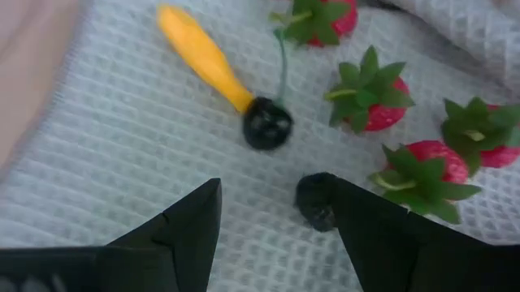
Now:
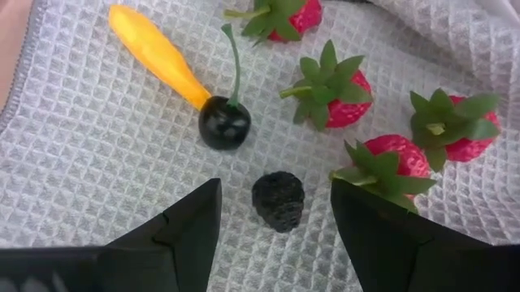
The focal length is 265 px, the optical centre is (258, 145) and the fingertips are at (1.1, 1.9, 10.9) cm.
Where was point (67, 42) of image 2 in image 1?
[113, 40]
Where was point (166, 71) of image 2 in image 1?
[210, 72]
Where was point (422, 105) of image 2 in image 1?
[457, 111]
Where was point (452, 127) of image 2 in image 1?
[487, 134]
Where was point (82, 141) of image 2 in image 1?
[124, 138]
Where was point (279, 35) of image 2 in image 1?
[318, 39]
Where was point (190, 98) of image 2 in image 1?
[232, 98]
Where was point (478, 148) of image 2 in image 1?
[512, 155]
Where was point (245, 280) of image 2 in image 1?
[285, 278]
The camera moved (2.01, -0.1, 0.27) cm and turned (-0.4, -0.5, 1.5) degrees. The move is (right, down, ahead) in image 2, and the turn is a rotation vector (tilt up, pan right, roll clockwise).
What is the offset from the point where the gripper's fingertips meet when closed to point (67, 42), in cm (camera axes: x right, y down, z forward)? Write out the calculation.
Same point in image 1: (113, 40)
Lens distortion: small
Without the rotation = (113, 40) rotated by (0.4, 0.5, -1.5) degrees = (113, 42)
Shift in x = 113 - 67 = 46 px
Pixels from centre = 113 - 258 = -145 px
Depth = (focal length × move right - pixels from centre × move ahead) / shift = (265 × 2.01 - (-145) × 0.27) / 46 = (532.65 - (-39.15)) / 46 = 571.8 / 46 = 12.4 cm
Right of the camera ≈ -9.1 cm
Down from the camera ≈ -4.9 cm
From the fingertips = (right, down, depth) - fingertips = (-9.1, -4.9, 12.4) - (1.1, 1.9, 10.9) = (-10.2, -6.8, 1.5) cm
Between the fingers? no
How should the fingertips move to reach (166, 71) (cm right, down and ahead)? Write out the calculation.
Same point in image 1: (210, 72)
Lens distortion: small
Without the rotation = (210, 72) rotated by (0.4, 0.5, -1.5) degrees = (210, 71)
Shift in x = 210 - 166 = 44 px
Pixels from centre = 210 - 258 = -48 px
Depth = (focal length × move right - pixels from centre × move ahead) / shift = (265 × 2.01 - (-48) × 0.27) / 44 = (532.65 - (-12.96)) / 44 = 545.61 / 44 = 12.4 cm
Right of the camera = (x - centre x) × depth / focal length = (166 - 258) × 12.4 / 265 = -4.3 cm
Down from the camera = (y - centre y) × depth / focal length = (71 - 145) × 12.4 / 265 = -3.5 cm
From the fingertips = (right, down, depth) - fingertips = (-4.3, -3.5, 12.4) - (1.1, 1.9, 10.9) = (-5.4, -5.4, 1.5) cm
Between the fingers? no
